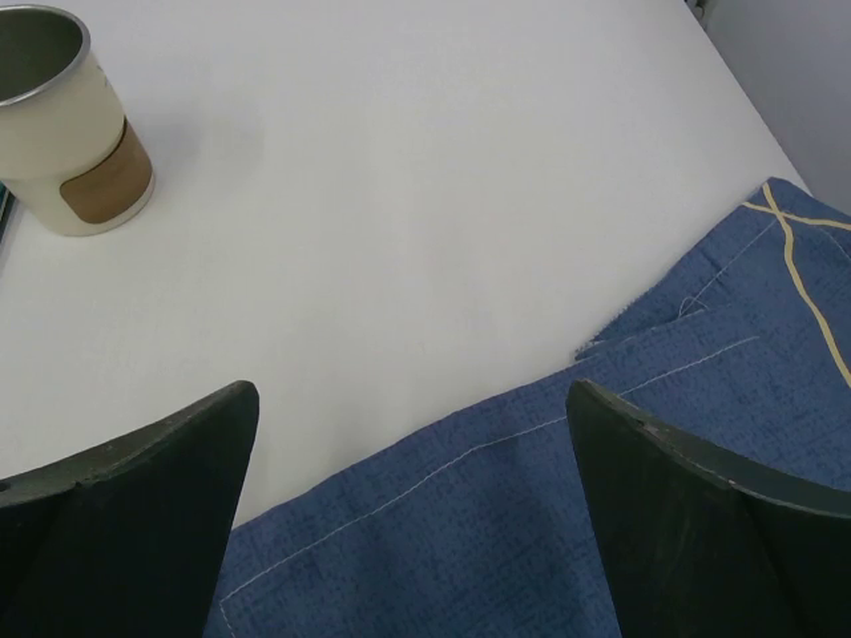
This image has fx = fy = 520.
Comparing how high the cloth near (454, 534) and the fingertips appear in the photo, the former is lower.
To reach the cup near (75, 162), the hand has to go left.
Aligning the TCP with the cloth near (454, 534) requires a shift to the right.
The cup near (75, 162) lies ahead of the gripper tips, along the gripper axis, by 133 mm.
